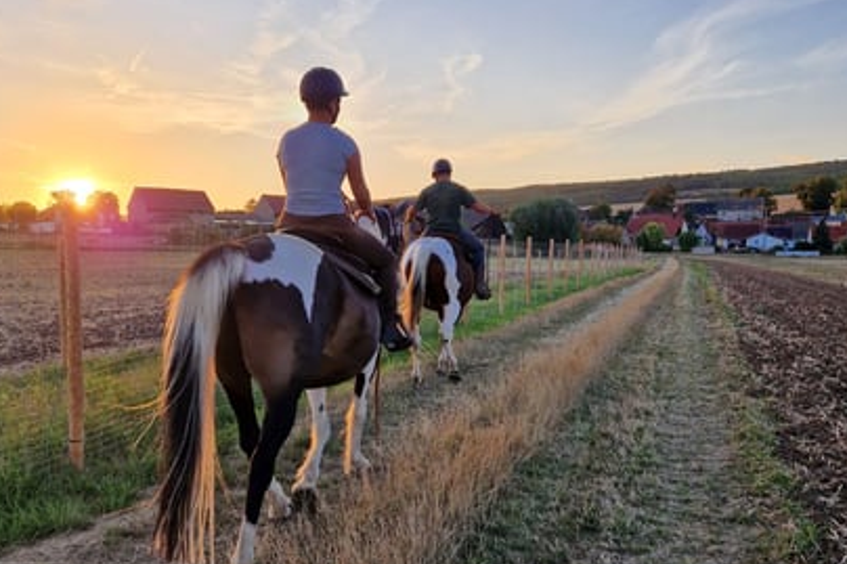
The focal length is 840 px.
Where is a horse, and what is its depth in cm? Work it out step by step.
Position in the image: (271, 349)
Endpoints: (196, 562), (305, 240)
Size in pixels = sqrt((305 - 196)**2 + (562 - 240)**2) = 340 px
True size ~ 150.0 cm
Depth = focal length * true size / size in pixels = 840 * 150.0 / 340 = 370.6 cm
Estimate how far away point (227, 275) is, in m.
3.644
